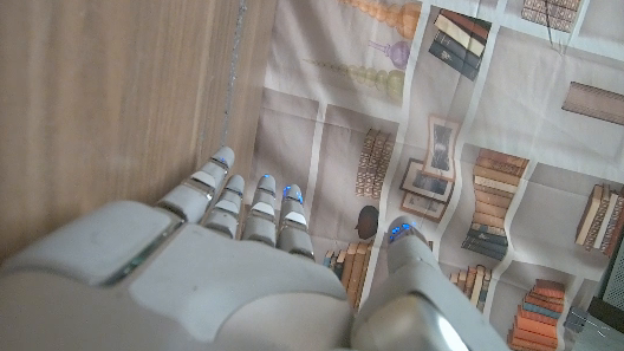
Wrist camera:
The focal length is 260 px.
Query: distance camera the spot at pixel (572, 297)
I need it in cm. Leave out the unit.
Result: 65.6
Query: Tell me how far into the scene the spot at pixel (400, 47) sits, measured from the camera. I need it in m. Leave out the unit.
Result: 0.518
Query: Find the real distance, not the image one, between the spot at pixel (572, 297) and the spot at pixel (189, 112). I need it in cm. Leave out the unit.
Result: 89.1
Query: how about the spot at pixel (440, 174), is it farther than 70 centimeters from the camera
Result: No.
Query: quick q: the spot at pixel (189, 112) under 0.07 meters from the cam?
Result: No.
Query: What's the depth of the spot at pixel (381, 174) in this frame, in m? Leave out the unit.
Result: 0.563
